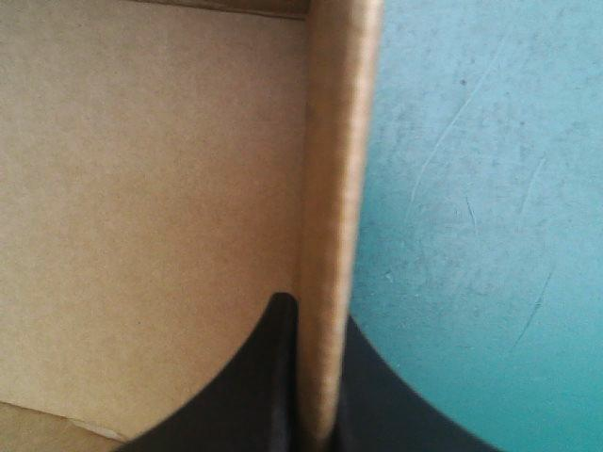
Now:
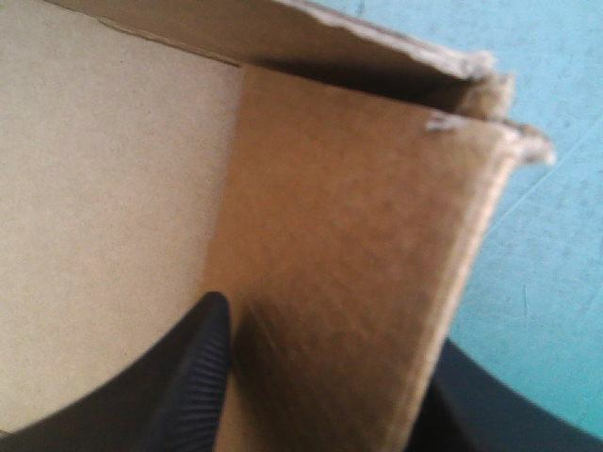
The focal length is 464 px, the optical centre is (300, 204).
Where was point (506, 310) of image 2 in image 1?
[456, 220]
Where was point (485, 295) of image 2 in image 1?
[437, 210]
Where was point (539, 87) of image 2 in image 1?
[445, 35]
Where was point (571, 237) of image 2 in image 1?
[495, 151]
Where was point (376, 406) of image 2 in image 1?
moved
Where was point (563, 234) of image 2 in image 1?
[489, 149]
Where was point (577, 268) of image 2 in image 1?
[506, 175]
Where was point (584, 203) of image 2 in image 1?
[500, 121]
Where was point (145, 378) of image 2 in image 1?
on the gripper
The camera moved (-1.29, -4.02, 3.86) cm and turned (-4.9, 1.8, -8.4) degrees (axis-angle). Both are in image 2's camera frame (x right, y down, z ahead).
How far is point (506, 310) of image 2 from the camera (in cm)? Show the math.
In image 1: (456, 220)
Lens distortion: small
Corrected for the turn = (456, 220) rotated by (4.9, -1.8, 8.4) degrees = (439, 202)
Shift in y = 202 - 310 = -108 px
Pixels from centre = 202 - 204 = -2 px
Depth = (focal length * move down - pixels from centre * move ahead) / shift = (464 * (-4.02) - (-2) * 3.86) / (-108) = (-1865.28 - (-7.72)) / (-108) = -1857.56 / (-108) = 17.2 cm
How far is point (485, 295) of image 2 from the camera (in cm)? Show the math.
In image 1: (437, 210)
Lens distortion: small
Corrected for the turn = (437, 210) rotated by (4.9, -1.8, 8.4) degrees = (422, 189)
Shift in y = 189 - 295 = -106 px
Pixels from centre = 189 - 204 = -15 px
Depth = (focal length * move down - pixels from centre * move ahead) / shift = (464 * (-4.02) - (-15) * 3.86) / (-106) = (-1865.28 - (-57.9)) / (-106) = -1807.38 / (-106) = 17.1 cm
